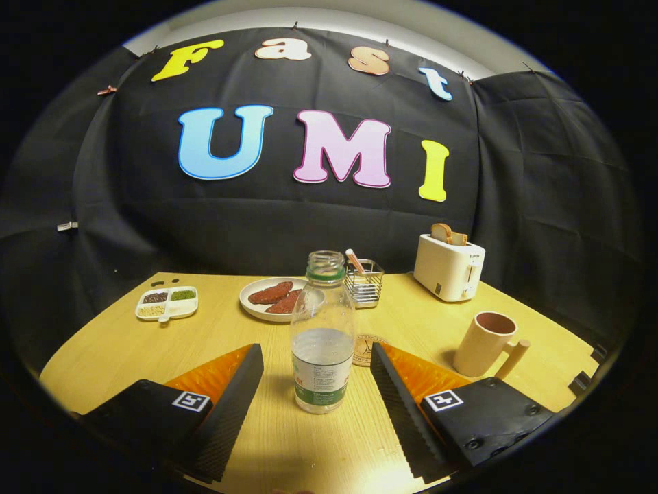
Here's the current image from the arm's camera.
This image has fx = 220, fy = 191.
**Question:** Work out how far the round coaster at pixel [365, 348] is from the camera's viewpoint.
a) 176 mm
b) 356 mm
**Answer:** b) 356 mm

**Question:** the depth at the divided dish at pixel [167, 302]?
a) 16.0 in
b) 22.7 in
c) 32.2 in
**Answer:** a) 16.0 in

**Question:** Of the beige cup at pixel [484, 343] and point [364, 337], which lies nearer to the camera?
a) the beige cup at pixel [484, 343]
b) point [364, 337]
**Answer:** a) the beige cup at pixel [484, 343]

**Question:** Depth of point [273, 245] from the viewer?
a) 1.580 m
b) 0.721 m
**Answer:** b) 0.721 m

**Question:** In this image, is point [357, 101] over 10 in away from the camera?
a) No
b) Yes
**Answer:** b) Yes

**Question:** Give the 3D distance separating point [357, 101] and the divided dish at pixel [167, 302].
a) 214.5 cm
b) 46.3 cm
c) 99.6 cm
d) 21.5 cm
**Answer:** c) 99.6 cm

